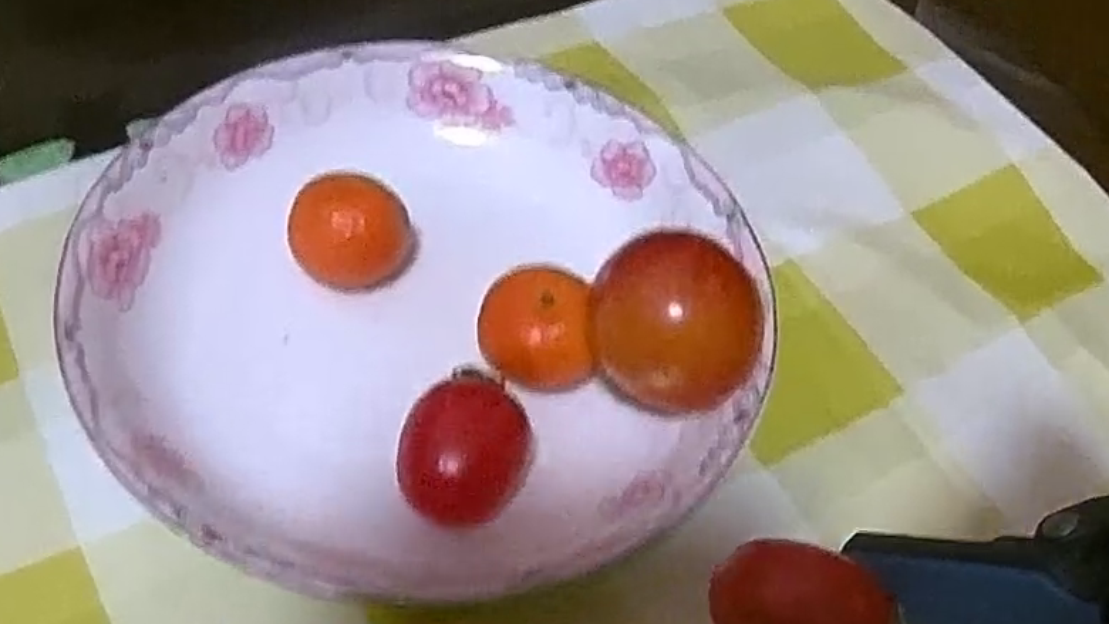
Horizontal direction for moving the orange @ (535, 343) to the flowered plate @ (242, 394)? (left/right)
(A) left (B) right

A

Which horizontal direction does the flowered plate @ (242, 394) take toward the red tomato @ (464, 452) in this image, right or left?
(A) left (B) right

B

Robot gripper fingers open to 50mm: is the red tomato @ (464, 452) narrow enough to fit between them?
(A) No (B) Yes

B

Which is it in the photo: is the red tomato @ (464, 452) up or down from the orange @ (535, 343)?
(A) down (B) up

A

